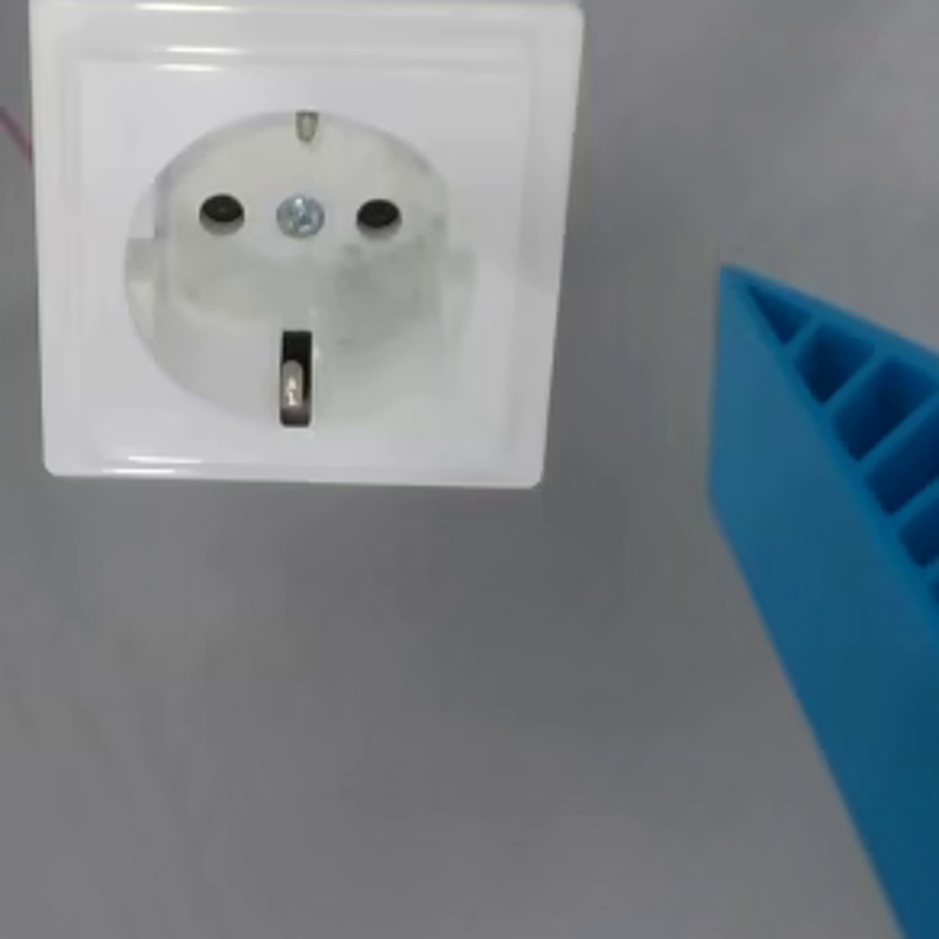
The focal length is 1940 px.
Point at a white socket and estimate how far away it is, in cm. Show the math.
Location: (303, 101)
Edges: (38, 181), (565, 196)
Apparent size = √((565 - 38)² + (196 - 181)²) = 527 px
Actual size ≈ 5.9 cm
Depth = focal length · actual size / apparent size = 1940 · 5.9 / 527 = 21.7 cm
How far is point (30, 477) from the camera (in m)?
0.290
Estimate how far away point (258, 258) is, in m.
0.240
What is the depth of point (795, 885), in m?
0.327
